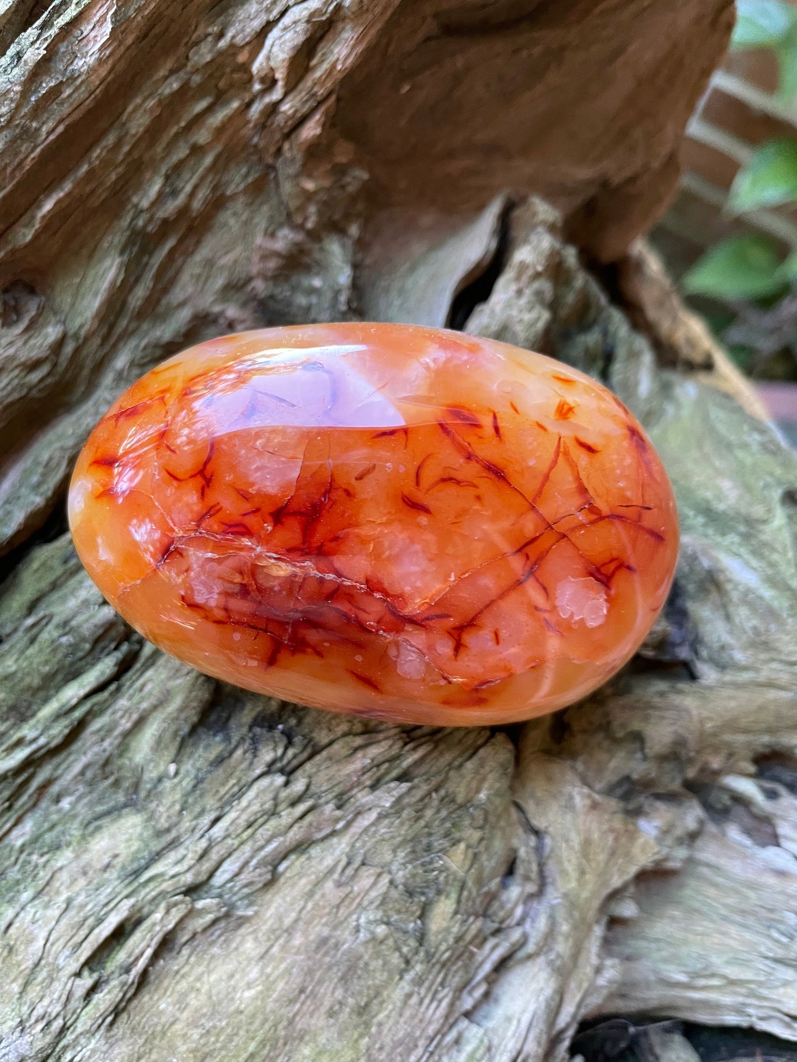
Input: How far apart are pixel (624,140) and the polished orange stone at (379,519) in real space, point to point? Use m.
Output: 0.090
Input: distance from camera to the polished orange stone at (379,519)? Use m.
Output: 0.108
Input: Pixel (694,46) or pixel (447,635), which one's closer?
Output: pixel (447,635)
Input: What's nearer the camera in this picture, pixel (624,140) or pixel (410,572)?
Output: pixel (410,572)
